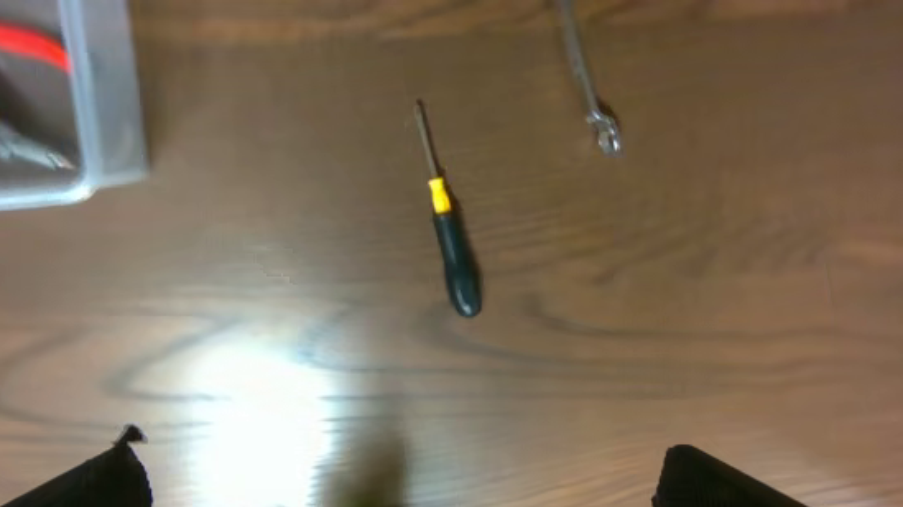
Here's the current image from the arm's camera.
Prompt: To narrow the gripper's gap from the yellow handle at (x=441, y=198), is a move to the left or to the right needed?
Response: right

Prompt: is the red pliers at (x=17, y=40) left or right of the screwdriver at (x=459, y=262) in this picture?
Response: left

Prompt: If the gripper's fingertips can go 0.2m, is the small metal wrench at (x=606, y=125) too far away to reach in a straight line?
Response: yes

Prompt: Direction in the image for moving the screwdriver at (x=459, y=262) to the red pliers at (x=17, y=40)? Answer up or down.
Response: up

